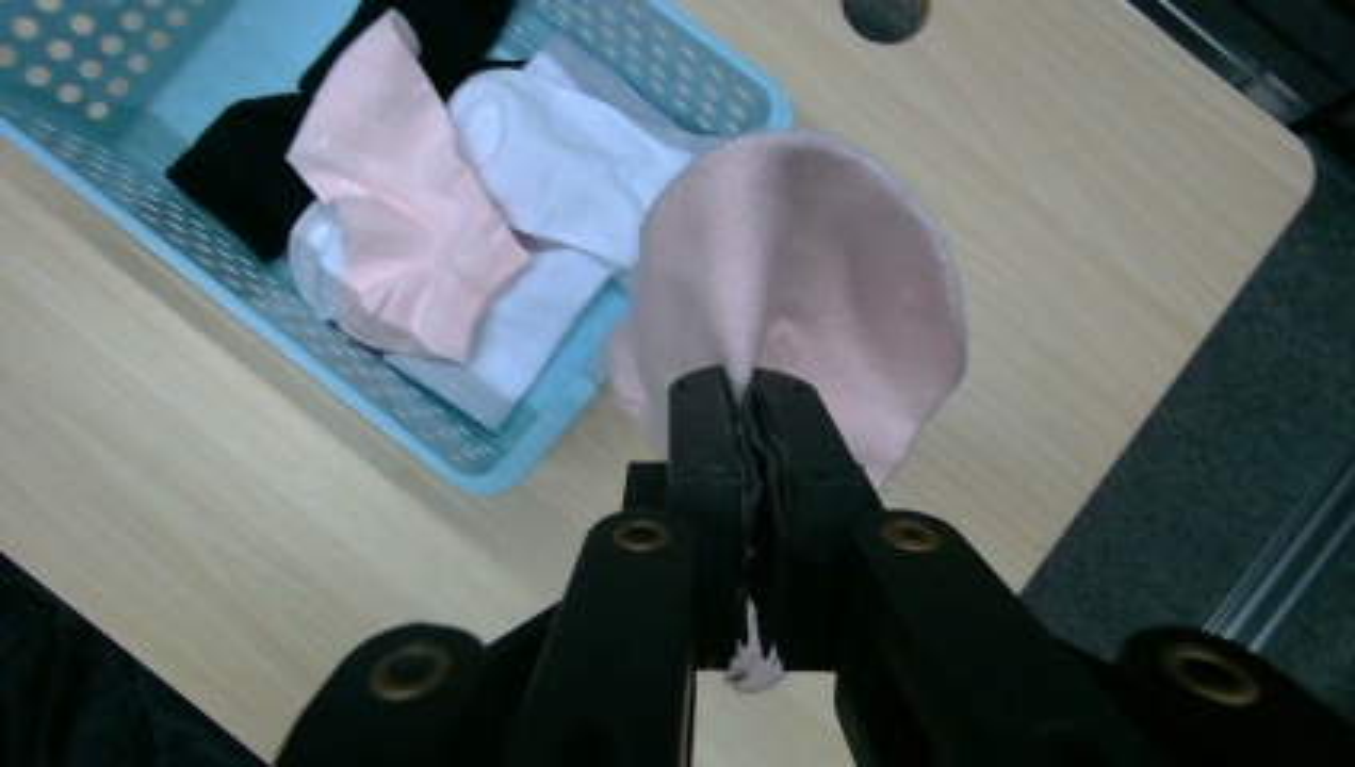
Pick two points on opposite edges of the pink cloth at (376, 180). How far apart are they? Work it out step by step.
True size ≈ 14.3 cm
Endpoints: (325, 81), (468, 356)
Size in the image = sqrt((468 - 325)^2 + (356 - 81)^2) = 310 px
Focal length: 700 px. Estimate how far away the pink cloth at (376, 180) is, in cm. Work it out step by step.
Depth = focal length * true size / size in the image = 700 * 14.3 / 310 = 32.3 cm
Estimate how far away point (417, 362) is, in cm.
34.4
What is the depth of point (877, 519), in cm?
7.5
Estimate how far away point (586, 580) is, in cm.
6.5
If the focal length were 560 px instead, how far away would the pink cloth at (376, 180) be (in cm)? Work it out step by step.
Depth = focal length * true size / size in the image = 560 * 14.3 / 310 = 25.8 cm
